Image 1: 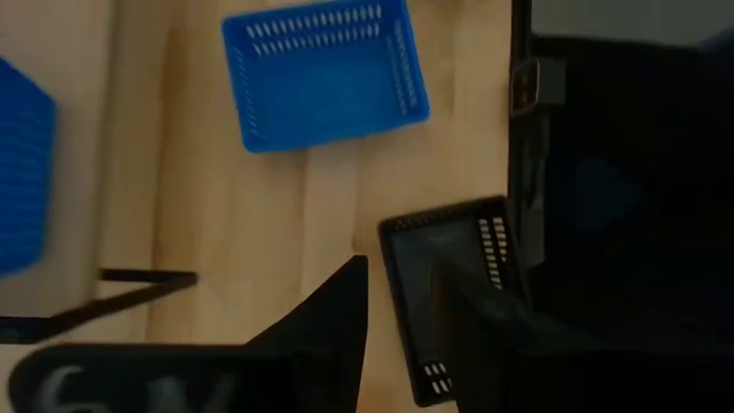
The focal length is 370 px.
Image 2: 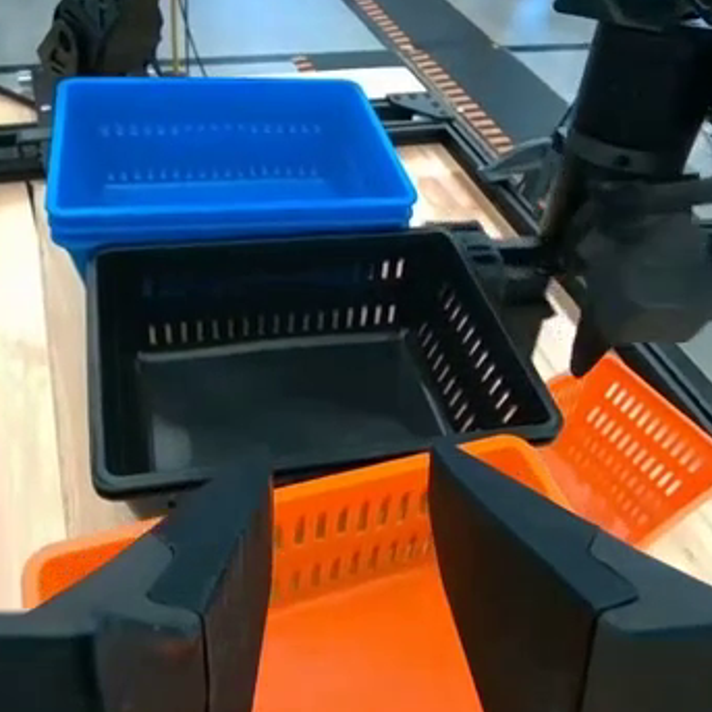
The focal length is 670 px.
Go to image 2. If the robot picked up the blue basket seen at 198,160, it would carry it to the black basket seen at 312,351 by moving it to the right in the frame.
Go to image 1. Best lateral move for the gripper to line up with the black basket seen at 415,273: right.
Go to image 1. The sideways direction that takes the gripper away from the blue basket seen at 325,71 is right.
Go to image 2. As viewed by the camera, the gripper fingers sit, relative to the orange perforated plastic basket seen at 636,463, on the left.
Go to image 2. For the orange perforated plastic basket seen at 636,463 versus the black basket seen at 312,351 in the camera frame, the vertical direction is down.
